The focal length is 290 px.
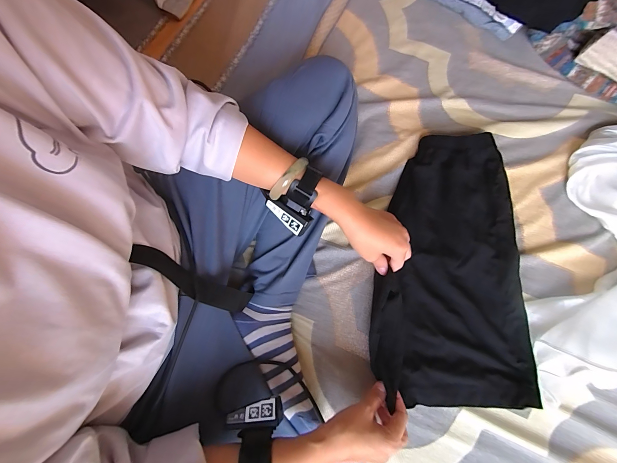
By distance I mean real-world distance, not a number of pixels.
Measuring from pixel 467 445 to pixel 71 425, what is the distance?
19.19 inches

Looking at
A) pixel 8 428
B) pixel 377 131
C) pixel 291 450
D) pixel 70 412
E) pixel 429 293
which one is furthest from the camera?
pixel 377 131

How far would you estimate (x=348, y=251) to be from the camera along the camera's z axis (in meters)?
0.486

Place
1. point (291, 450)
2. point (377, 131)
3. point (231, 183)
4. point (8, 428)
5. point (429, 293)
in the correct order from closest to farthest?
1. point (8, 428)
2. point (291, 450)
3. point (231, 183)
4. point (429, 293)
5. point (377, 131)

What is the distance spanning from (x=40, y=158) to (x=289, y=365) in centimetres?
37.6

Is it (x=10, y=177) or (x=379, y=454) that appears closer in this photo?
(x=10, y=177)

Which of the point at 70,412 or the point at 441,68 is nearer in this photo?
the point at 70,412

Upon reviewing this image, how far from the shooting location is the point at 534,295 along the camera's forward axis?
1.567 ft

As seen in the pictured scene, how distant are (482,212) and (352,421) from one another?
0.370 meters

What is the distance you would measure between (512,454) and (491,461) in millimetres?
32

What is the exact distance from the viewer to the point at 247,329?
1.440 ft

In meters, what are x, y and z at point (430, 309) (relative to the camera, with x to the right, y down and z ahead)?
(0.194, 0.124, 0.455)

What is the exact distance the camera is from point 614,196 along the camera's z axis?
47.3 cm

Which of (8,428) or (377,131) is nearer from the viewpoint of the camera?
(8,428)

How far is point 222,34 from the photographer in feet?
1.938

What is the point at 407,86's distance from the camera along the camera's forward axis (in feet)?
1.854

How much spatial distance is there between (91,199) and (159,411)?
0.278 meters

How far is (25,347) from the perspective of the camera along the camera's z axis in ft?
0.636

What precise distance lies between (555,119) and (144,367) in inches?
30.55

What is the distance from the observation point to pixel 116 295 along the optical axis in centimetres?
27.2

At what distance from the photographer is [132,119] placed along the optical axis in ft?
0.856

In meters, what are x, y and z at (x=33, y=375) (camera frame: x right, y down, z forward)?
(-0.185, 0.096, 0.193)

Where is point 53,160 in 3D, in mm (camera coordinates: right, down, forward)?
(-182, -51, 205)
